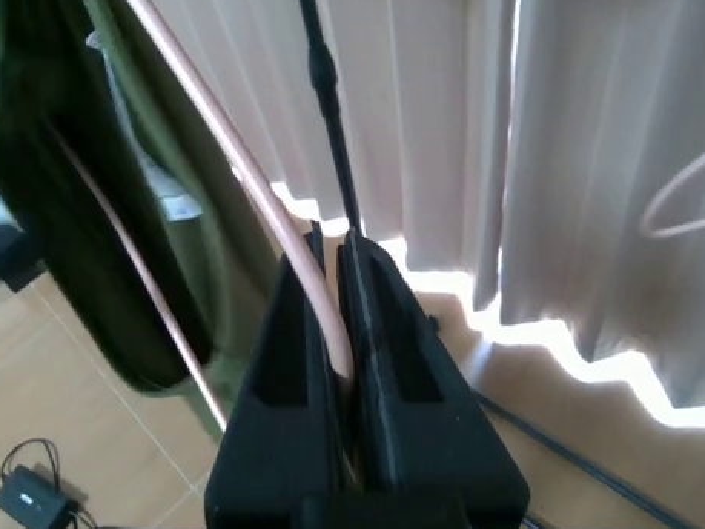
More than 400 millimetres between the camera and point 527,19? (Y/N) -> Y
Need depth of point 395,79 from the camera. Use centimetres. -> Around 86.7 centimetres
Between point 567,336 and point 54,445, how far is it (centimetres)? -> Around 128.1 centimetres
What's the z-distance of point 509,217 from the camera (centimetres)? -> Around 95.7 centimetres
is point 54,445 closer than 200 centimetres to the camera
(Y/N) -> Y
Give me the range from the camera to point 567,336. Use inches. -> Around 45.1 inches
